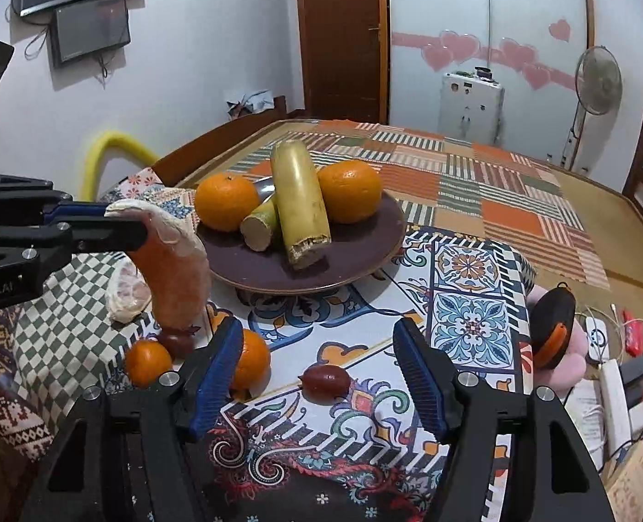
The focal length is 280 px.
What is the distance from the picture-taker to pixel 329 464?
0.124 metres

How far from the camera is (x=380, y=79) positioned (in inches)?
66.00

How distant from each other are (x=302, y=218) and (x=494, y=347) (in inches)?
6.72

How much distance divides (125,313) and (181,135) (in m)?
1.616

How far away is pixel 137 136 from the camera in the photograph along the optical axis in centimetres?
113.7

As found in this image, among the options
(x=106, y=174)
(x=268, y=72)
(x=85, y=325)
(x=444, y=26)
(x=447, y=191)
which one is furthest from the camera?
(x=268, y=72)

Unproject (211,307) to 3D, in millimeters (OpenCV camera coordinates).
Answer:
(-87, 37, 212)

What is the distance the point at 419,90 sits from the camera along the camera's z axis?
1650 millimetres

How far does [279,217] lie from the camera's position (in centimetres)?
22.6

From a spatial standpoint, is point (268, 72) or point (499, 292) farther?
point (268, 72)

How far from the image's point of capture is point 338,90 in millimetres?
2384

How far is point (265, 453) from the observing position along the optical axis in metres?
0.128

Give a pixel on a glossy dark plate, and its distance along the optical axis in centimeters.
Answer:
(371, 252), 22.8 centimeters

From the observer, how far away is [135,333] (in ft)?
0.621

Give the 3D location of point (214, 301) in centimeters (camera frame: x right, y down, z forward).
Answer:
(-8.6, 3.3, 21.6)

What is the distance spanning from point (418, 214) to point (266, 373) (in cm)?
56.1

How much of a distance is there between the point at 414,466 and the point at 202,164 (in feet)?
3.344

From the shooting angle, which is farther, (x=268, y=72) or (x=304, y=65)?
(x=304, y=65)
